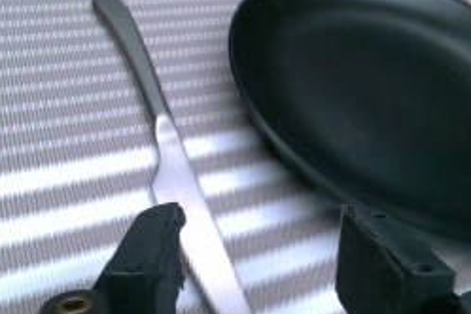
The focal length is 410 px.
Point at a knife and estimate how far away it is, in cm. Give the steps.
Pixel: (174, 184)
Edges: (160, 202), (199, 186)
Apparent size = sqrt((199 - 160)**2 + (202 - 186)**2) = 42 px
Real size ~ 1.9 cm
Distance from the camera = focal length * real size / apparent size = 410 * 1.9 / 42 = 18.5 cm
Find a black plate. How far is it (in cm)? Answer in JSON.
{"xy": [411, 106], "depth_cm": 23.4}
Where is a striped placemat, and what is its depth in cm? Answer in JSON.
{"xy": [63, 144], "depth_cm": 18.5}
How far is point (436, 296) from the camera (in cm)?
7.3
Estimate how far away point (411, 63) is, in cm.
25.5
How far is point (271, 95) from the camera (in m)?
0.21
